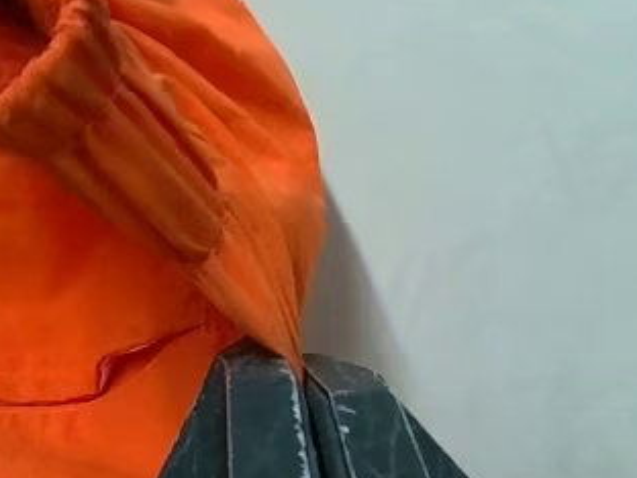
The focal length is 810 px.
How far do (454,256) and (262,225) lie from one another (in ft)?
0.248

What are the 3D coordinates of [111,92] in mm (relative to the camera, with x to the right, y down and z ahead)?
(-20, -14, 80)

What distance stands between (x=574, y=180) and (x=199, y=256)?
11.3cm

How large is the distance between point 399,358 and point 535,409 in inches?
0.99

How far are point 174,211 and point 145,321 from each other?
3.9 centimetres

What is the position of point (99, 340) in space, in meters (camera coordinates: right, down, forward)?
(-0.034, 0.016, 0.124)

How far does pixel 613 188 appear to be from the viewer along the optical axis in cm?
17.8

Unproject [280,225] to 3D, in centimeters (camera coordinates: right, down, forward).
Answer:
(-0.5, -0.2, 10.1)

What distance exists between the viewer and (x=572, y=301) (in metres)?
0.158

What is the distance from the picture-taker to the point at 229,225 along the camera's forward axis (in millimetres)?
92

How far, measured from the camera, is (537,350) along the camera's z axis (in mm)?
152

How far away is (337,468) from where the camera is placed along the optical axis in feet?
0.218

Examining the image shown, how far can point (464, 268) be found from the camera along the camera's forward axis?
0.162m

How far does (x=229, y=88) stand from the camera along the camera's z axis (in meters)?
0.133

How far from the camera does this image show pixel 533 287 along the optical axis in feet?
0.525

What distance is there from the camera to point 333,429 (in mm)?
70
